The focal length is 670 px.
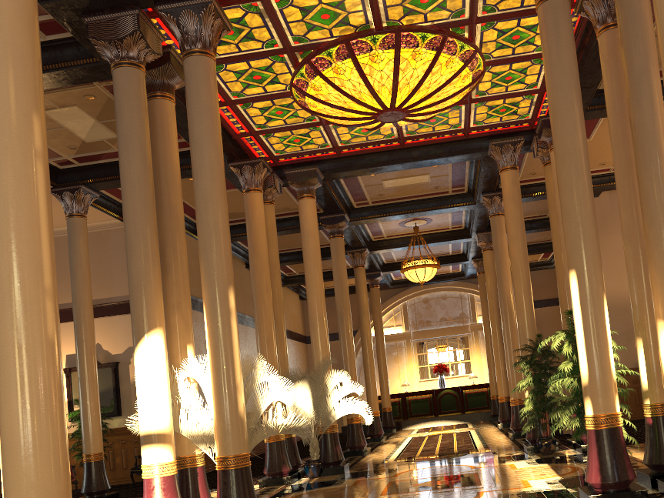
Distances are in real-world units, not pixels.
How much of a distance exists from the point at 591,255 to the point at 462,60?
424 cm

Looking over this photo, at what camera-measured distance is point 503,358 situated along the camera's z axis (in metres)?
19.3

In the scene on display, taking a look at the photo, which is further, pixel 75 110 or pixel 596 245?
pixel 75 110

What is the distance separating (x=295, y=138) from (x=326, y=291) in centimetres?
1666

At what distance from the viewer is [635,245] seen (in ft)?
24.6

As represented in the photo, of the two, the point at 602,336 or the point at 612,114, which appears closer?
the point at 602,336

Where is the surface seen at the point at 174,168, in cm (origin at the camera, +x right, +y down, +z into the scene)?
(-194, -97, 876)

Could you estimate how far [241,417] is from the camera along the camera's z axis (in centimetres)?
714

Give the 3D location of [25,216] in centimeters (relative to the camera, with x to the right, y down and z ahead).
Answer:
(-175, -17, 410)

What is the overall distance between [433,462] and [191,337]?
231 inches

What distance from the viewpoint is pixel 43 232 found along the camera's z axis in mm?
4151

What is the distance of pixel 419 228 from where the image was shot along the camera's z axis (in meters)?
20.2

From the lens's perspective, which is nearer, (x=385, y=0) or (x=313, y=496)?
(x=385, y=0)

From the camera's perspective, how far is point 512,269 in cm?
1245

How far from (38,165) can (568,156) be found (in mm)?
5025

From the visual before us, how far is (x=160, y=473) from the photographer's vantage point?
7079 millimetres

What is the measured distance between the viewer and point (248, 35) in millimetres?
9313

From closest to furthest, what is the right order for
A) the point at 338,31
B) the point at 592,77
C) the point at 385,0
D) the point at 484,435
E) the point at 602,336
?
the point at 602,336 → the point at 385,0 → the point at 338,31 → the point at 592,77 → the point at 484,435

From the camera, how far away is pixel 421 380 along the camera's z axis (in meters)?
28.1

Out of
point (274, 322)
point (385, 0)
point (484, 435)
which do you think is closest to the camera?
point (385, 0)

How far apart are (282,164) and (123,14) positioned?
5.96m

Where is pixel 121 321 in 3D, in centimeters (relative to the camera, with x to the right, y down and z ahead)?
(-501, 177, 1653)

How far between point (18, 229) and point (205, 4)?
463 centimetres
